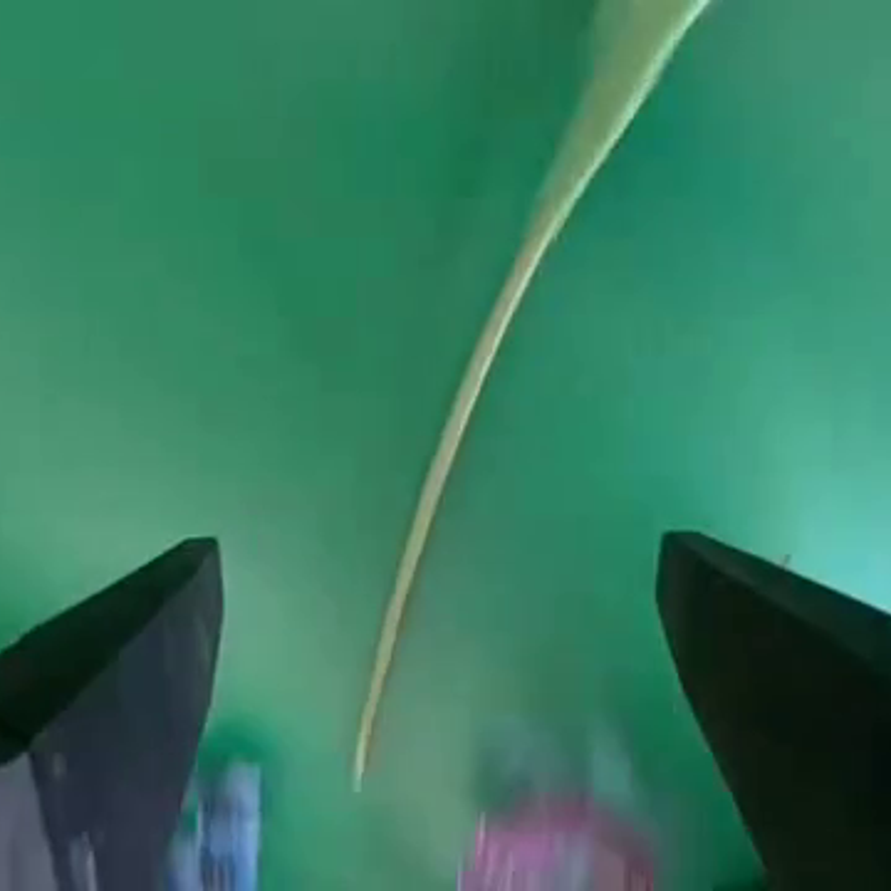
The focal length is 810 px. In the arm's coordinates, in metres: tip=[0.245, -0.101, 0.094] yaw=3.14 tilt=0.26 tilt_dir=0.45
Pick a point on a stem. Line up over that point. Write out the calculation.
Stem: pixel (469, 397)
Where the gripper would land: (492, 335)
Offset right in the image ≈ -0.004 m
Offset up in the image ≈ -0.017 m
Image right, in the arm's axes = (cos(yaw), sin(yaw)) = (cos(3.14), sin(3.14)) = (-1.000, 0.002)
Image up, in the arm's axes = (-sin(yaw), cos(yaw)) = (-0.002, -1.000)
Move = offset right · image right + offset up · image up = -0.004 · (-1.000, 0.002) + (-0.017) · (-0.002, -1.000) = (0.004, 0.017) m
Goal = tip + move = (0.245, -0.101) + (0.004, 0.017) = (0.249, -0.084) m
Length of the move = √(0.004² + 0.017²) = 0.017 m
Already lined up (within 0.02 m)? 0.017 < 0.02, so yes
